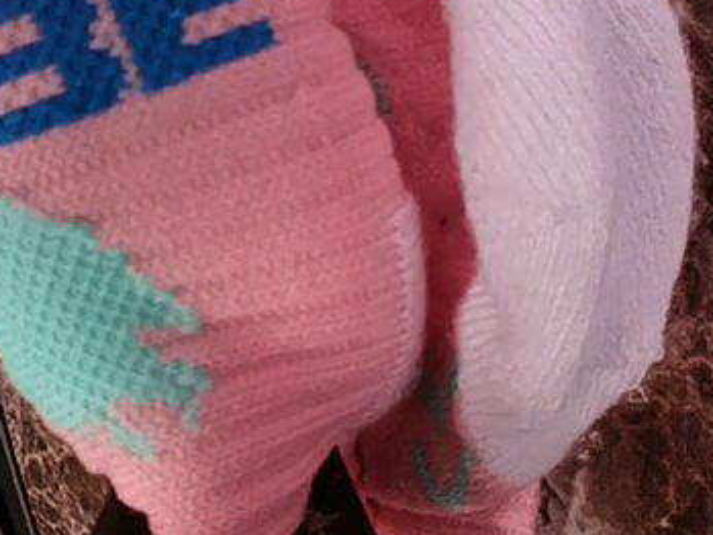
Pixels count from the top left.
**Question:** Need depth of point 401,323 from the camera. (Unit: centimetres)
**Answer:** 6.6 cm

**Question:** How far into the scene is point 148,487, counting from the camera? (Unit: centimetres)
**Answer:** 6.0 cm

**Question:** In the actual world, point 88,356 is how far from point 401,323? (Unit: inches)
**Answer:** 1.1 in

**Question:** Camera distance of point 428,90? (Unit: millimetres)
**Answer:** 74 mm

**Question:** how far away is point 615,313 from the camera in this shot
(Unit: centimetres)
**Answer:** 6.8 cm

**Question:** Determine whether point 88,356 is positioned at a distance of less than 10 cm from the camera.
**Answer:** yes

